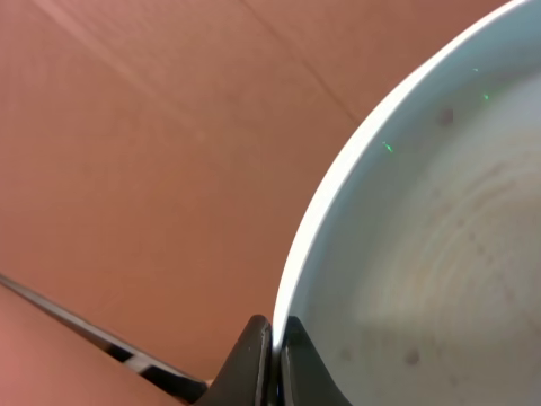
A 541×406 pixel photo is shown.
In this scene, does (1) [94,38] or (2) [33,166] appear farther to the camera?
(2) [33,166]

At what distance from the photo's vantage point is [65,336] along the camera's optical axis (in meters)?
0.867

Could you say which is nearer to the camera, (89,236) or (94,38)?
(94,38)

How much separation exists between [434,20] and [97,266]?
64.7 cm

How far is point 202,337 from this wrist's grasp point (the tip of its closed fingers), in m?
0.738

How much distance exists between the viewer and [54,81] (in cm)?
43.0

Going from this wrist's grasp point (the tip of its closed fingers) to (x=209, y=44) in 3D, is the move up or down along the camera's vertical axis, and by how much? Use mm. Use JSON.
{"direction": "up", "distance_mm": 196}

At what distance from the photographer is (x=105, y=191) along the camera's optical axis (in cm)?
53.6

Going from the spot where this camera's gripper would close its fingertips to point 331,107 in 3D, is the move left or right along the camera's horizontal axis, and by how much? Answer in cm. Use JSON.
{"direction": "right", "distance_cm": 6.7}

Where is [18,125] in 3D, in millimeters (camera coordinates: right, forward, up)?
(-333, 484, 102)

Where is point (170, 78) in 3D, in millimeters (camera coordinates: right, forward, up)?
(-110, 404, 137)

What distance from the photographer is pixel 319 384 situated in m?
0.061

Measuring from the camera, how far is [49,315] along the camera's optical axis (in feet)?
2.806

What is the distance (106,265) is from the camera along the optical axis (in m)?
0.666

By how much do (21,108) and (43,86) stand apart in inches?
2.22

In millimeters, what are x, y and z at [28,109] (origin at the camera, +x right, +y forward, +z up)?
(-307, 464, 118)

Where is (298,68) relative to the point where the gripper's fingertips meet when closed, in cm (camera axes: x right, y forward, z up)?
(2.8, 28.2, 17.3)

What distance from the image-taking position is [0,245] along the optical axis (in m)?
0.692

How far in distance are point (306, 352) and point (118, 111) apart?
0.438m

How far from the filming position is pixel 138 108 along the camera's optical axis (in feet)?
1.426

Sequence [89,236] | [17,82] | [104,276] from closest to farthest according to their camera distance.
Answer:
[17,82], [89,236], [104,276]

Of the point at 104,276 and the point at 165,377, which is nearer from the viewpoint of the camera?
the point at 104,276

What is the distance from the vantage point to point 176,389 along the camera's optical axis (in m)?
0.976

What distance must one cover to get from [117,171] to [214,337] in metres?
0.425

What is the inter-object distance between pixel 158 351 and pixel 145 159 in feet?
1.876

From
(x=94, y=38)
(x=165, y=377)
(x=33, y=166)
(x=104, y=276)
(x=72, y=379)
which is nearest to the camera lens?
(x=94, y=38)

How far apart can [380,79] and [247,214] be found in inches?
9.78
